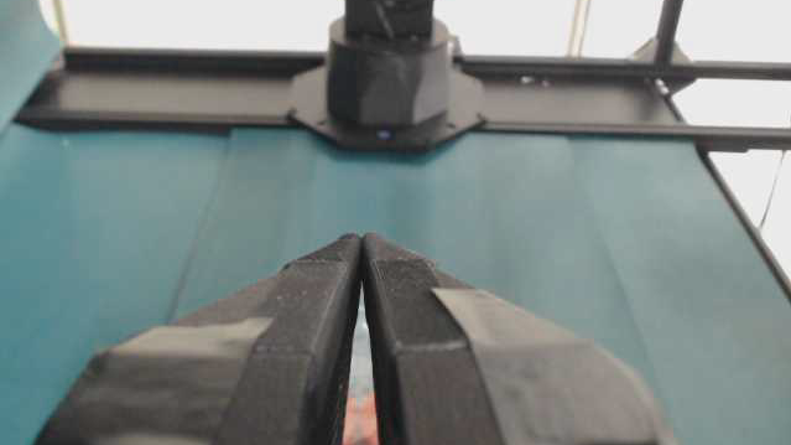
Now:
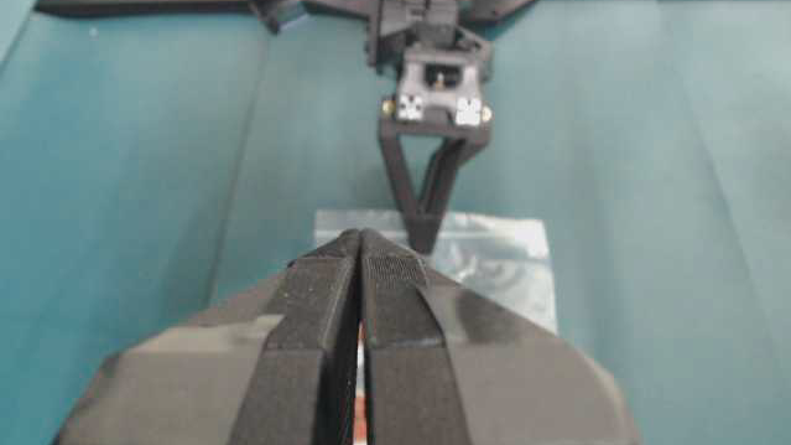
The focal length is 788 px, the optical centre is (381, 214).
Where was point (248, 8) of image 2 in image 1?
[210, 130]
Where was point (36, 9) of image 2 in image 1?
[15, 121]
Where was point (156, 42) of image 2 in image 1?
[124, 153]
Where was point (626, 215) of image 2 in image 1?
[539, 302]
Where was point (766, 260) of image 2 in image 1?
[659, 341]
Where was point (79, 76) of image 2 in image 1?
[50, 176]
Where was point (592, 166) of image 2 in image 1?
[509, 263]
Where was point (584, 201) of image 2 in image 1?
[502, 290]
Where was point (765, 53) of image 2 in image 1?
[659, 183]
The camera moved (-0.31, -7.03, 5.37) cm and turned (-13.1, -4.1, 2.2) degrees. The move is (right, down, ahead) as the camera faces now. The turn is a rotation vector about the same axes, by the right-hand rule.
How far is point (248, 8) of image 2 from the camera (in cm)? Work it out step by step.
In image 1: (210, 130)
Lens distortion: small
Without the rotation = (210, 130) rotated by (13.1, 4.1, -2.2) degrees = (254, -52)
Shift in y = -52 - 8 = -60 px
Pixels from centre = -52 - 214 = -266 px
Depth = (focal length * move down - pixels from centre * move ahead) / shift = (788 * (-7.03) - (-266) * 5.37) / (-60) = (-5539.64 - (-1428.42)) / (-60) = -4111.22 / (-60) = 68.5 cm
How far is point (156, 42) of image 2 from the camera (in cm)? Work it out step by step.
In image 1: (124, 153)
Lens distortion: small
Without the rotation = (124, 153) rotated by (13.1, 4.1, -2.2) degrees = (170, -22)
Shift in y = -22 - 42 = -64 px
Pixels from centre = -22 - 214 = -236 px
Depth = (focal length * move down - pixels from centre * move ahead) / shift = (788 * (-7.03) - (-236) * 5.37) / (-64) = (-5539.64 - (-1267.32)) / (-64) = -4272.32 / (-64) = 66.8 cm
